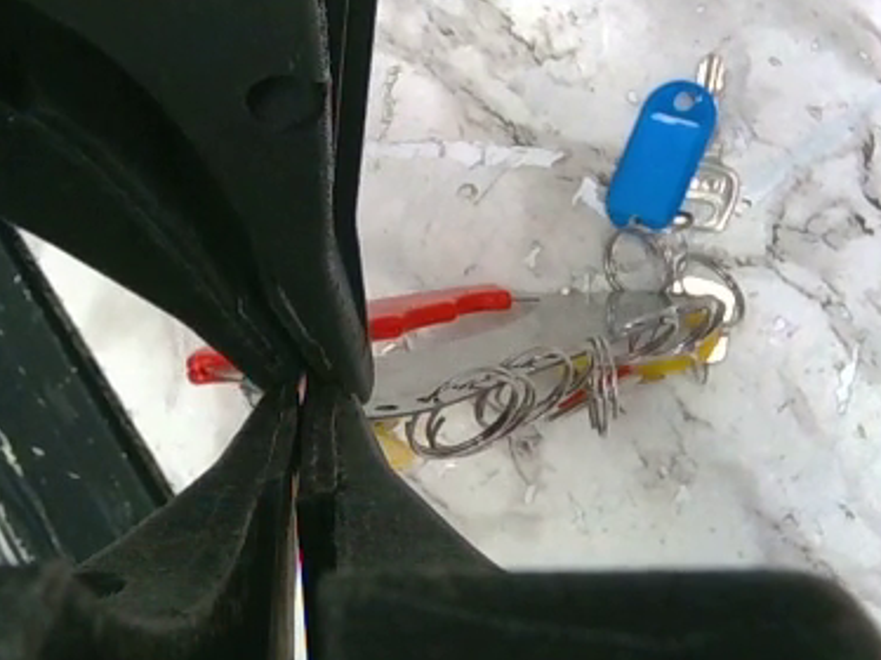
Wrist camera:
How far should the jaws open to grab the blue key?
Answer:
21 mm
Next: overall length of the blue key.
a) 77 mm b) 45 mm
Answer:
b)
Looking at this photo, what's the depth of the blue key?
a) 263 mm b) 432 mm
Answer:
a)
